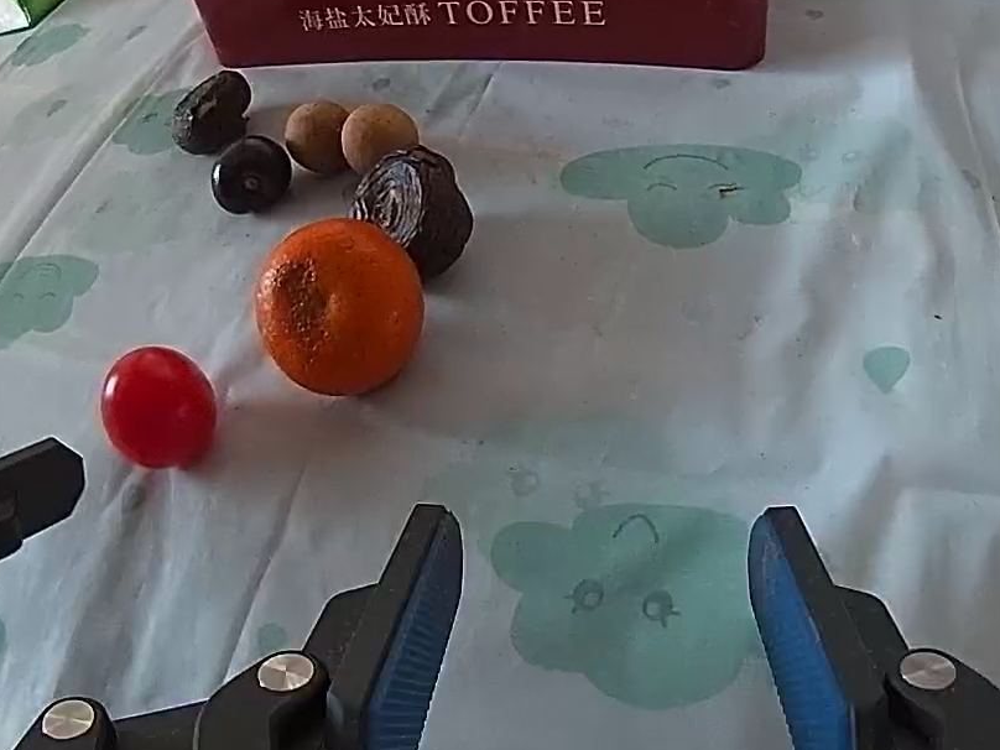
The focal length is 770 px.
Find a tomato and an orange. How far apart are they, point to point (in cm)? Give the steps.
Tomato: pixel (157, 404), depth: about 15.9 cm
Orange: pixel (336, 297), depth: about 16.2 cm
Offset across the image: about 5.3 cm
Depth offset = 16.2 - 15.9 = 0.3 cm
Total distance = sqrt(offset across the image^2 + depth offset^2) = sqrt(5.3^2 + 0.3^2) = 5.3 cm
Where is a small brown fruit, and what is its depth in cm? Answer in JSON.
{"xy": [314, 124], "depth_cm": 22.2}
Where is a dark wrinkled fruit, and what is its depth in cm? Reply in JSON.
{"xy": [411, 197], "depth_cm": 18.8}
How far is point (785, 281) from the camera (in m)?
0.20
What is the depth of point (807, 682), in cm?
8.4
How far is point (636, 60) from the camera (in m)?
0.26
